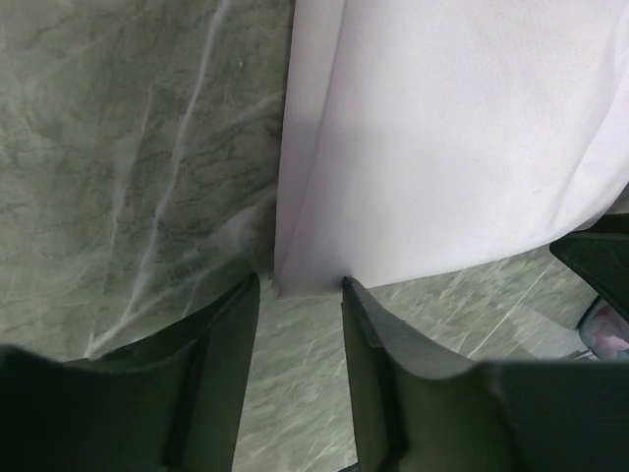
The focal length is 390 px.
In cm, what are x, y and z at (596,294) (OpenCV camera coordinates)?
(29.2, 5.8, 39.2)

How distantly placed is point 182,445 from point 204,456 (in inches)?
0.61

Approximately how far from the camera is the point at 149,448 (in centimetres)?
6.1

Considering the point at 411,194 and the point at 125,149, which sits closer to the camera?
the point at 125,149

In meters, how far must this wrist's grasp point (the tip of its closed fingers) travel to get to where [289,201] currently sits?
0.04

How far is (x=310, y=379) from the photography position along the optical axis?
0.21m

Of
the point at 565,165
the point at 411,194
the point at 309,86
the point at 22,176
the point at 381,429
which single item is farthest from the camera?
the point at 565,165

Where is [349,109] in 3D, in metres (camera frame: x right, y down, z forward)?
(0.011, -0.040, 0.118)

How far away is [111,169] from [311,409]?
0.626 feet

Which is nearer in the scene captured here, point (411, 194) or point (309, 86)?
point (309, 86)

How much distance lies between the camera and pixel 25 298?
0.366 ft

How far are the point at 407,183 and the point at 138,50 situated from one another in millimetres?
92

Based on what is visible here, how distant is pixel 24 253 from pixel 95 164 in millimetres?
33

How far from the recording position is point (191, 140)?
0.11 metres

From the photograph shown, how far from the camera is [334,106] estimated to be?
11.7 cm

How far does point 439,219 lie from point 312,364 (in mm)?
107

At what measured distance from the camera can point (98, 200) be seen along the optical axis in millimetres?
106

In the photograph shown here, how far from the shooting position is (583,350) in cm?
51.3

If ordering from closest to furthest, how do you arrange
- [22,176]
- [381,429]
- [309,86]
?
[381,429] < [22,176] < [309,86]

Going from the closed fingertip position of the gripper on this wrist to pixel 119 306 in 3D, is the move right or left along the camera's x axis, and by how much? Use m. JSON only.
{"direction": "left", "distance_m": 0.059}

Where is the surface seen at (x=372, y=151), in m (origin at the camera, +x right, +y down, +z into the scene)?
(0.020, -0.029, 0.128)

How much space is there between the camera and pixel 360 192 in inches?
5.28

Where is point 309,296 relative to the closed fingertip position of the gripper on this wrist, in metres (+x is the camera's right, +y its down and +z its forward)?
(0.004, 0.006, 0.009)

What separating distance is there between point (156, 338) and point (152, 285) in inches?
1.94

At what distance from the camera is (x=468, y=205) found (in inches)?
5.94

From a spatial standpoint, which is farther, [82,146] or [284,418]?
[284,418]

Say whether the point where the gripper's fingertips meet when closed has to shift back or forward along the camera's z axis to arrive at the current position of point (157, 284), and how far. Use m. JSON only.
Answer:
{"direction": "back", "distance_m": 0.018}
